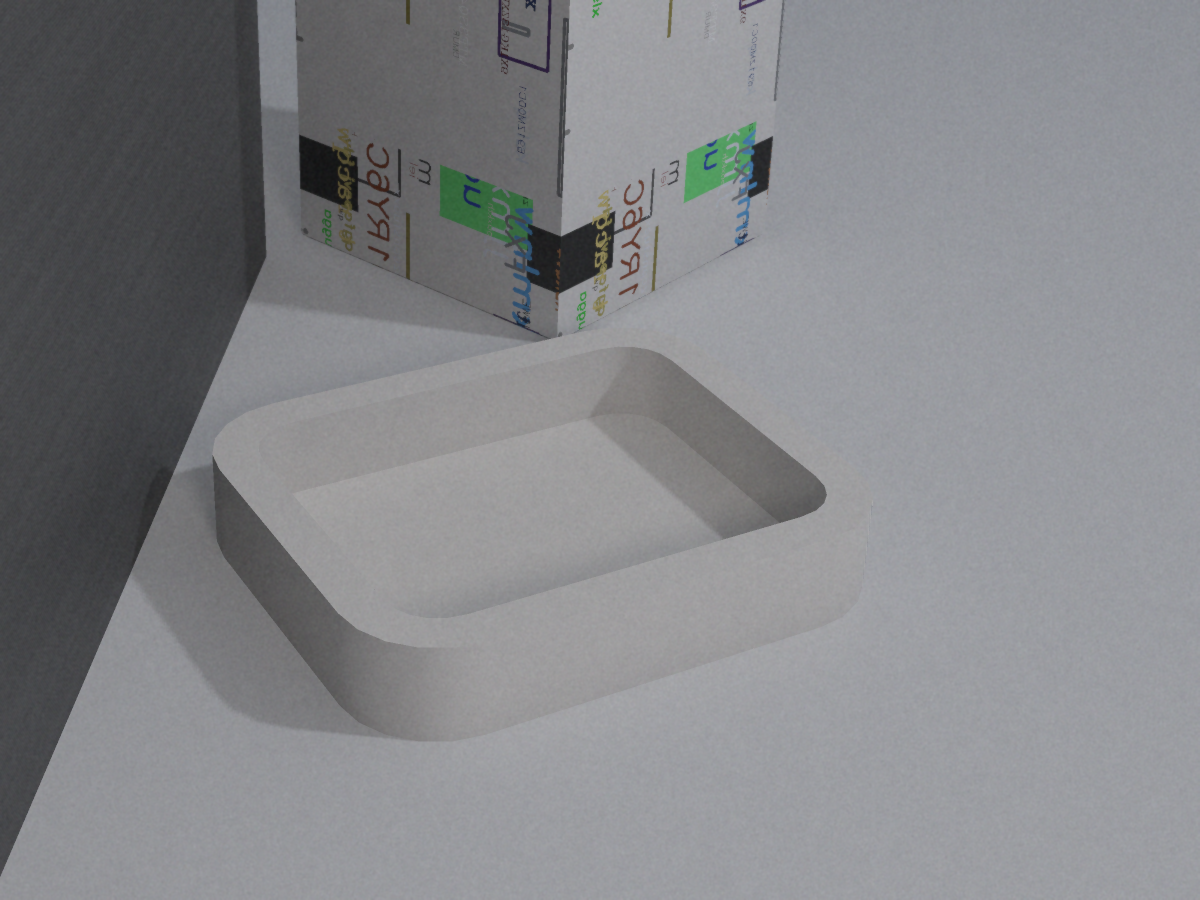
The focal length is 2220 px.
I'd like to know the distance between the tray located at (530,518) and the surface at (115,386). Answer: They're about 2.9 in apart.
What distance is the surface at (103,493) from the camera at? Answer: The surface at (103,493) sits about 13.1 in away.
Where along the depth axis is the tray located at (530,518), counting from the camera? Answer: The camera is 14.5 in from the tray located at (530,518).
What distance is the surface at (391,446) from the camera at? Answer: Its depth is about 14.9 in.
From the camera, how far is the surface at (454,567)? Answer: 13.9 in from the camera.
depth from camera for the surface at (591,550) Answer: 14.2 in or so.
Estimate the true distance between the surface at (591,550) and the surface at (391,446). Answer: That's roughly 1.6 in.
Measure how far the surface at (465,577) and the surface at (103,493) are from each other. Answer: 2.3 in or so.
